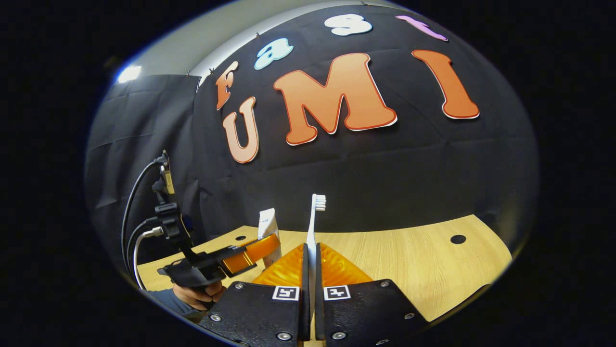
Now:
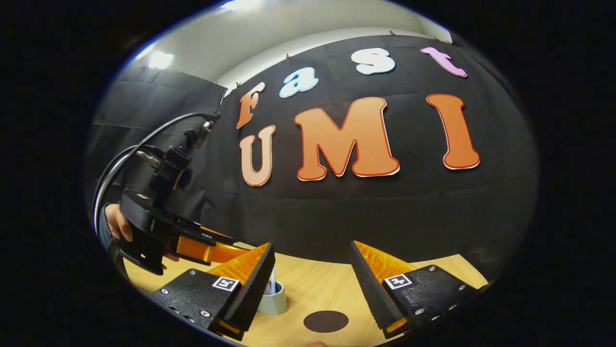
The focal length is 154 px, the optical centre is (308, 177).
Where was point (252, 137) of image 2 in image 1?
[233, 113]
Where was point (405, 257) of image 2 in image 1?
[418, 216]
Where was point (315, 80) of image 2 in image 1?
[290, 47]
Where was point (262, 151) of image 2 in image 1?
[245, 125]
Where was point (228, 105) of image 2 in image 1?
[204, 91]
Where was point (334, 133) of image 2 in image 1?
[319, 91]
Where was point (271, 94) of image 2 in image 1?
[246, 69]
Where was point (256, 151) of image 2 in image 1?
[240, 126]
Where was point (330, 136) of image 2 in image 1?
[315, 94]
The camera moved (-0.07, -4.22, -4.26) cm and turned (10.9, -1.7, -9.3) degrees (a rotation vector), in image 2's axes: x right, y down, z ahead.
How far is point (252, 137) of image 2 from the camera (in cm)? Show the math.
Match in image 1: (233, 113)
Lens distortion: too large to triangulate
Depth by eye ≈ 79.1 cm
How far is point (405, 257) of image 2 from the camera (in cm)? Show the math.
Match in image 1: (418, 216)
Lens distortion: too large to triangulate
Depth by eye ≈ 40.4 cm
